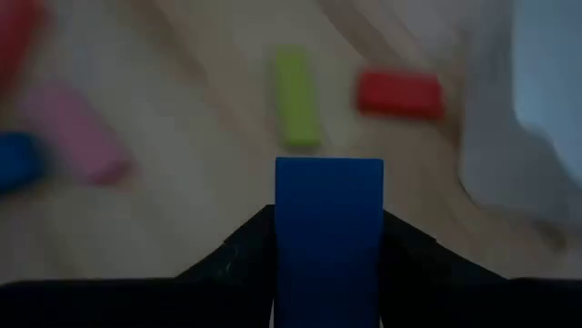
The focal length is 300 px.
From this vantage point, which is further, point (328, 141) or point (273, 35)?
point (273, 35)

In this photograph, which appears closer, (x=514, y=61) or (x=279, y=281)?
(x=279, y=281)

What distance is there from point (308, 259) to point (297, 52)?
18.7cm

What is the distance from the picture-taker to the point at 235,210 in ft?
0.649

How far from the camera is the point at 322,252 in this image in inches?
3.27

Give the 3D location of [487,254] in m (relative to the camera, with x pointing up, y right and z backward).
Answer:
(-0.062, 0.136, -0.205)

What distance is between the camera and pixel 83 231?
0.610 feet

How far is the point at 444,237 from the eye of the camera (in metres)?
0.206

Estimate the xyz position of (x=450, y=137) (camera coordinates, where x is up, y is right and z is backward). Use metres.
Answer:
(0.022, 0.122, -0.229)

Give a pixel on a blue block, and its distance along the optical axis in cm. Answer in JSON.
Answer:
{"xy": [329, 206], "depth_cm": 8.3}

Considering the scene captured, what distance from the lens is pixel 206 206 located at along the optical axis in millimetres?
197

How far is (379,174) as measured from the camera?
0.272 ft

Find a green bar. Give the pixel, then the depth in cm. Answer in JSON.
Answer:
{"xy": [297, 96], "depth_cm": 21.5}

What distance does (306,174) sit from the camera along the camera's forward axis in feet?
0.272

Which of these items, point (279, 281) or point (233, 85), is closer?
point (279, 281)

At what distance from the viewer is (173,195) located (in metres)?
0.197

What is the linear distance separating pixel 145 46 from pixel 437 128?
236mm

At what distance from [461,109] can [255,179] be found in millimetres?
174

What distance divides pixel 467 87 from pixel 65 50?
1.043ft
